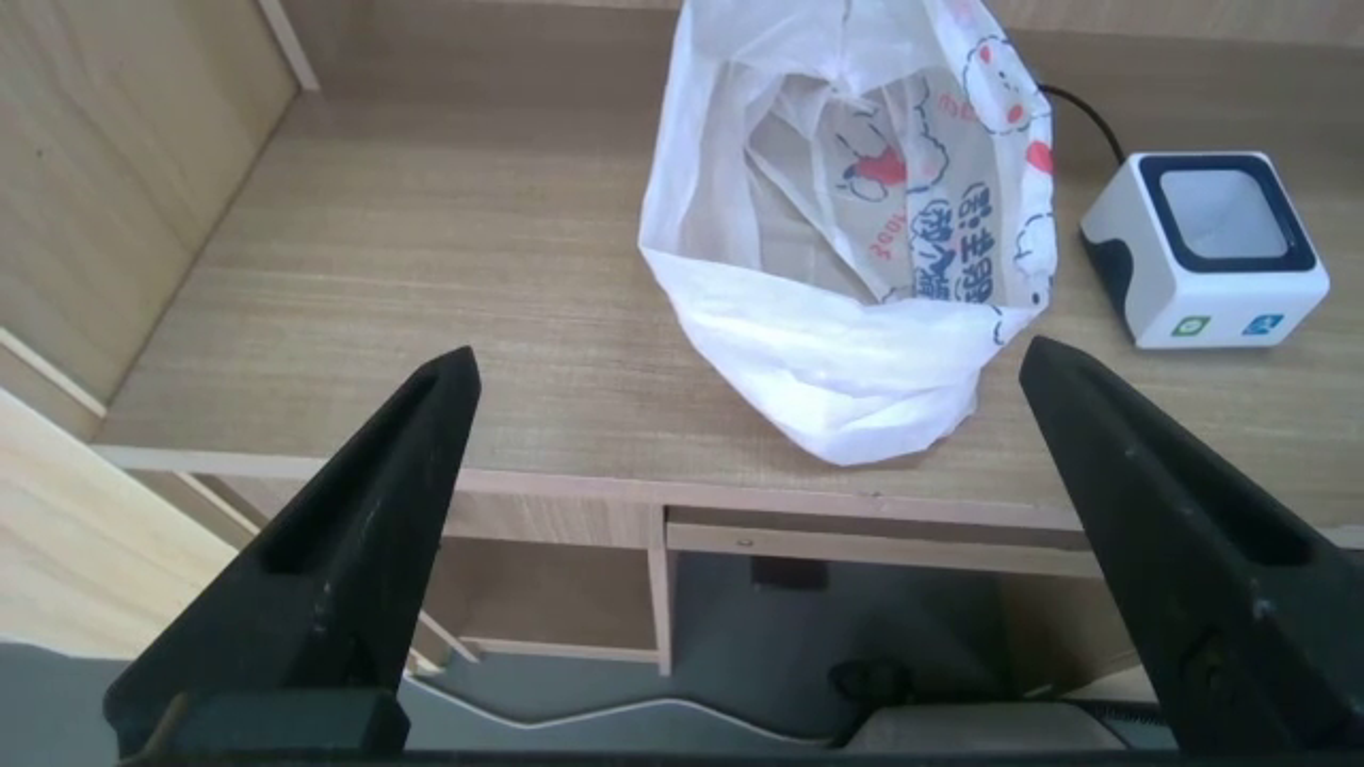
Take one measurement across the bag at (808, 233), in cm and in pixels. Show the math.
Actual size ≈ 22.3 cm
Endpoints: (640, 233), (1056, 233)
Apparent size = 1056 − 640 = 416 px
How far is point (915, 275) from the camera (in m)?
0.451
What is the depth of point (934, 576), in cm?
106.0
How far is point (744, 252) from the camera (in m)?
0.444
